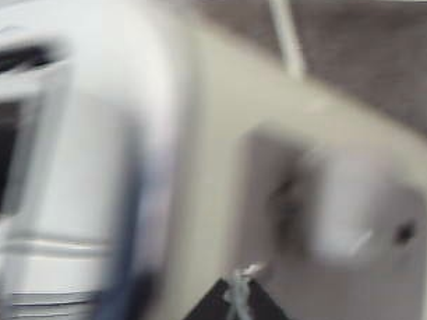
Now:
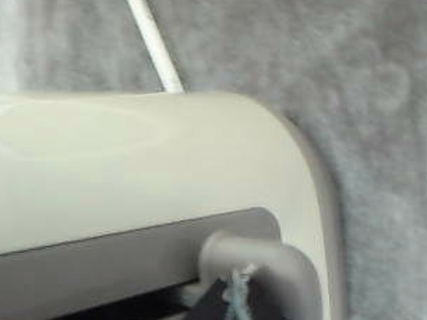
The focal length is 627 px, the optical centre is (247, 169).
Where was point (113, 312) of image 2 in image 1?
moved
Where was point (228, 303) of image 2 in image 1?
on the gripper
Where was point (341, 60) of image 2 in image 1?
out of view
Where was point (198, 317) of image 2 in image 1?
on the gripper
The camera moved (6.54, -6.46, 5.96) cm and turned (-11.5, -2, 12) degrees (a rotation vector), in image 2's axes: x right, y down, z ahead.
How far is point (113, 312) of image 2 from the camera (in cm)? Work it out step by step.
Same point in image 1: it moved, so can't triangulate
Depth by eye ≈ 14.0 cm
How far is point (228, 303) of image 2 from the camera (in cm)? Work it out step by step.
Same point in image 1: it moves with the camera, so can't triangulate
Depth by eye ≈ 11.5 cm
